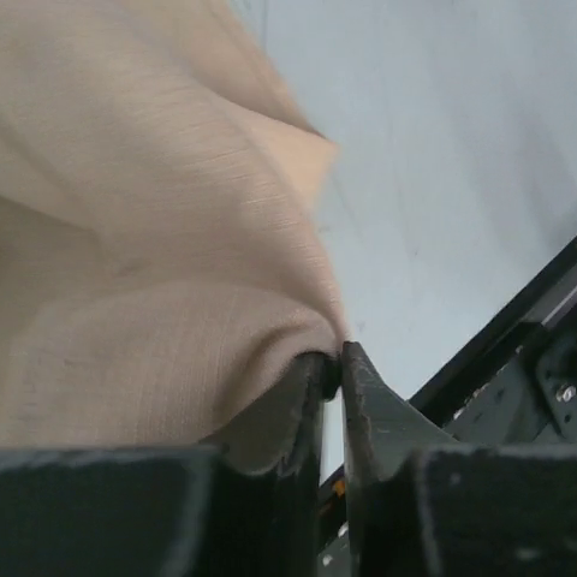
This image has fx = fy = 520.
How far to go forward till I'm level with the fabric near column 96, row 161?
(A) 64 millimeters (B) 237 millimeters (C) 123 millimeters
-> A
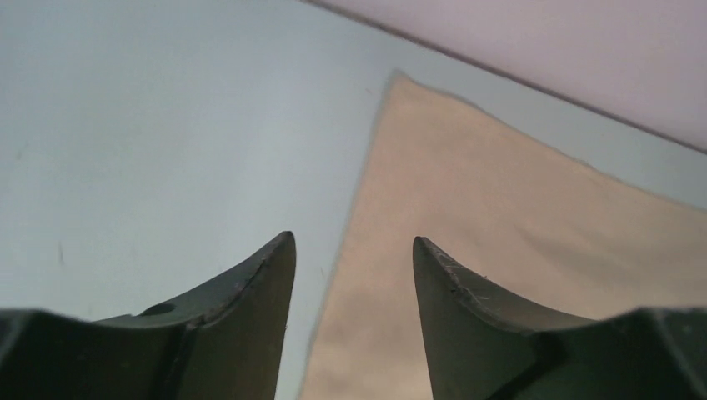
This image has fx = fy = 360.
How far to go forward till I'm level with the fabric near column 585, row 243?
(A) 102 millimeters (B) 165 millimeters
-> A
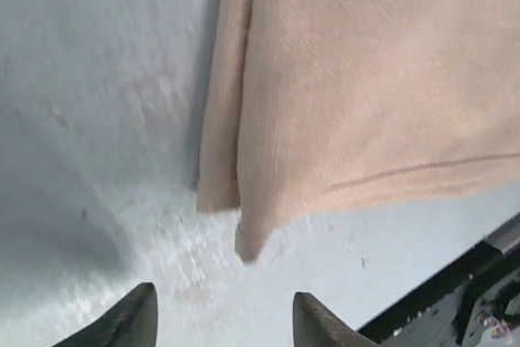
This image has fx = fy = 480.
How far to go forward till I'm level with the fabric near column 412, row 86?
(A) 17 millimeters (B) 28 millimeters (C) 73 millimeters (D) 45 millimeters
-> C
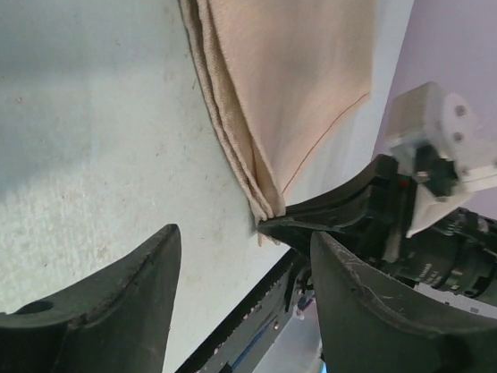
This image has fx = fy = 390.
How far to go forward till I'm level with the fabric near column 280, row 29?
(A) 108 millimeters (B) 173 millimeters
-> B
